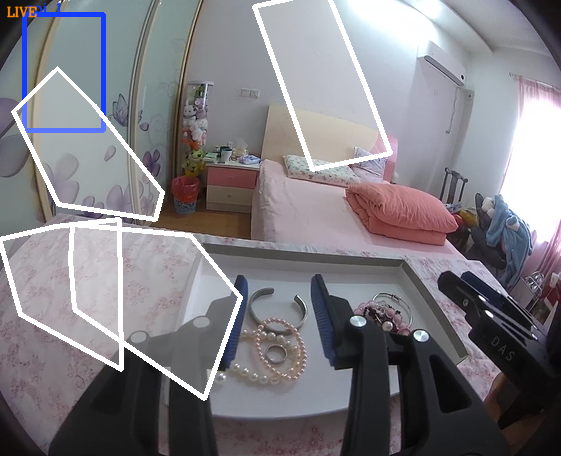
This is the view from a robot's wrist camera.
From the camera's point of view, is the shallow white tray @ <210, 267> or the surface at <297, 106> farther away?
The surface at <297, 106>.
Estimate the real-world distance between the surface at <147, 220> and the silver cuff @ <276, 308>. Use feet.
5.4 feet.
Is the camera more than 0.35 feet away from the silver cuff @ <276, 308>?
Yes.
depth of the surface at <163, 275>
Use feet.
0.8 feet.
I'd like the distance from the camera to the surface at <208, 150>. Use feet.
6.5 feet.
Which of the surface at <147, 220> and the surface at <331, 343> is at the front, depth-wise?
The surface at <331, 343>.
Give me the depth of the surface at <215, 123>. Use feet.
6.1 feet.
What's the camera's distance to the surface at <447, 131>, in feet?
6.7 feet.
